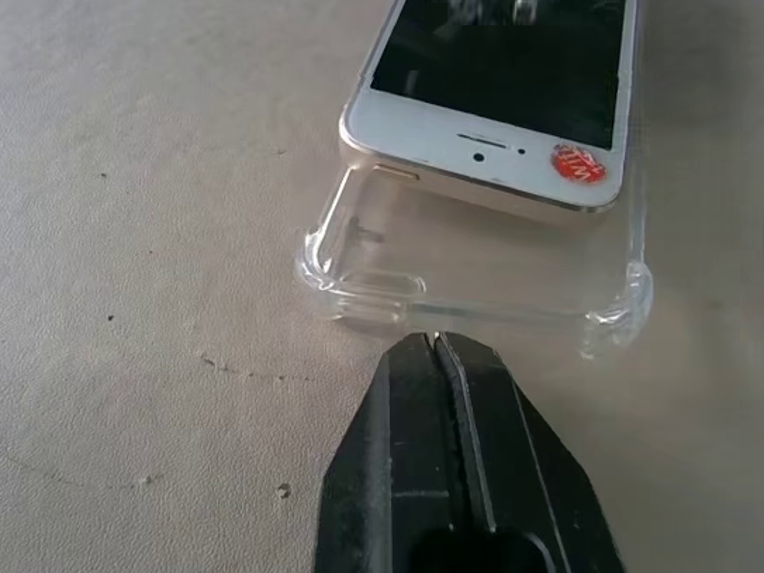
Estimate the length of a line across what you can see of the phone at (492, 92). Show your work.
Real size ≈ 5.9 cm
Opposite edges: (359, 84), (628, 102)
Size in pixels = √((628 - 359)² + (102 - 84)²) = 270 px
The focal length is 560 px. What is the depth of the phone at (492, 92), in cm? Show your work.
Distance from the camera = focal length × real size / size in pixels = 560 × 5.9 / 270 = 12.2 cm
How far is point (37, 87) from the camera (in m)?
0.143
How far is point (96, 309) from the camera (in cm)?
11.3
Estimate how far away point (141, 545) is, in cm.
9.2
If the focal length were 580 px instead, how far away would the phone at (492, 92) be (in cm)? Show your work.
Distance from the camera = focal length × real size / size in pixels = 580 × 5.9 / 270 = 12.7 cm
